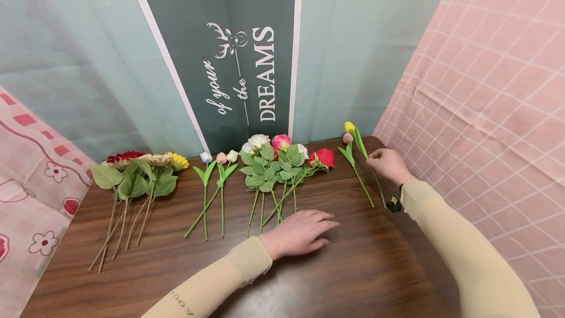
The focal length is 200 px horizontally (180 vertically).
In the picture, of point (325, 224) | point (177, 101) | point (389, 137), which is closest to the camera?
point (325, 224)

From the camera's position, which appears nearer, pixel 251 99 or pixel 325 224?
pixel 325 224

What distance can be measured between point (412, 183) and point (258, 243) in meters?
0.358

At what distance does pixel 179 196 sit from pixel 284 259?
0.353m

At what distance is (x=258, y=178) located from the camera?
23.51 inches

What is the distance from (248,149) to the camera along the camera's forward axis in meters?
0.674

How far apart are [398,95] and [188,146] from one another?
2.320ft

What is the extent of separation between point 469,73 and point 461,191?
1.021 ft

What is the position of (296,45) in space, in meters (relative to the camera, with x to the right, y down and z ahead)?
(0.044, -0.306, 0.492)

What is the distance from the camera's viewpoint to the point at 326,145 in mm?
773

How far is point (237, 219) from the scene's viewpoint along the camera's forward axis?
1.797 feet

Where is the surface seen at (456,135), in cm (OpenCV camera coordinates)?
(44.1, -6.4, 50.2)

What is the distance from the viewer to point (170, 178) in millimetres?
605

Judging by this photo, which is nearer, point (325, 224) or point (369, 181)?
point (325, 224)

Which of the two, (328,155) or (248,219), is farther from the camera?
(328,155)

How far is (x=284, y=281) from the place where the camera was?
0.444m

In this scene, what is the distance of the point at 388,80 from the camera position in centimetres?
62.1

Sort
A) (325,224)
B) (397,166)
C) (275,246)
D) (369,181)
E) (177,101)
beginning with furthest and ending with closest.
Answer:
(369,181) > (177,101) > (397,166) > (325,224) > (275,246)

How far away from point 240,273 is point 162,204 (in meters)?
0.357

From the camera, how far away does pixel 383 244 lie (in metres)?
0.503

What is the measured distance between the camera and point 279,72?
54.4 cm

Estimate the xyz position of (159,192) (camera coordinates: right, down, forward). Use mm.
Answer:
(-334, 102, 571)

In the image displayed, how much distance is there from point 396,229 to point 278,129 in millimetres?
477
